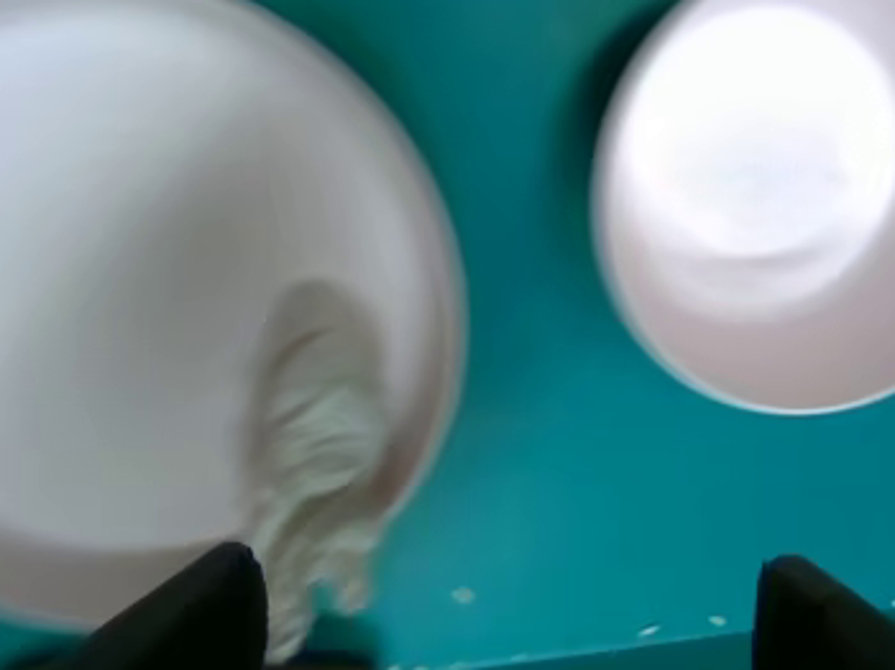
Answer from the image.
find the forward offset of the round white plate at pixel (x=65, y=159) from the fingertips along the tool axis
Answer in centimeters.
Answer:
14.7 cm.
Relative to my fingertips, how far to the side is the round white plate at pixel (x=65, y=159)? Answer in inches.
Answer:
Left by 4.8 in.
